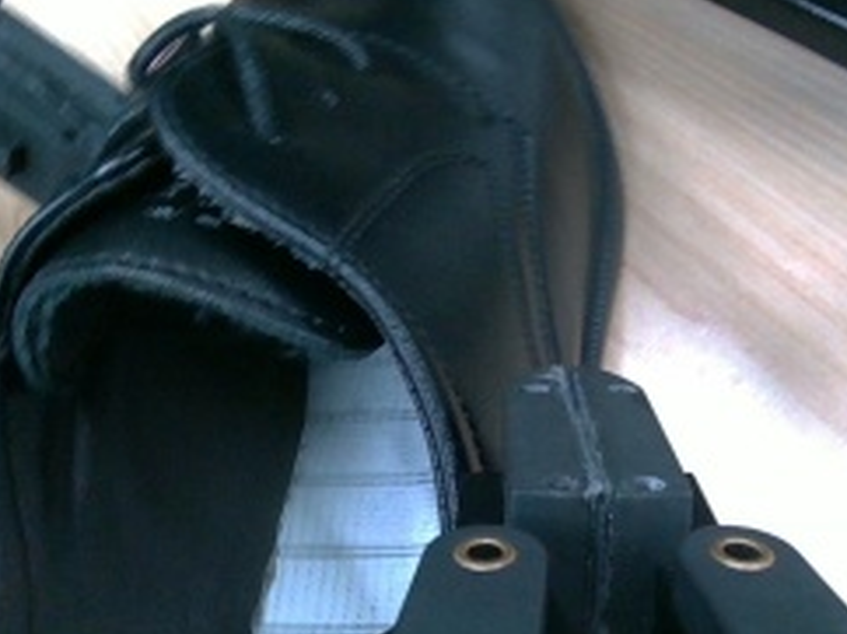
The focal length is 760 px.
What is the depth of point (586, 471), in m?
0.084
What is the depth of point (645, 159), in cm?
19.9
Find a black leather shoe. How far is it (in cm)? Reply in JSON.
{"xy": [299, 225], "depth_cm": 11.0}
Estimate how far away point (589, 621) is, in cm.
8.4
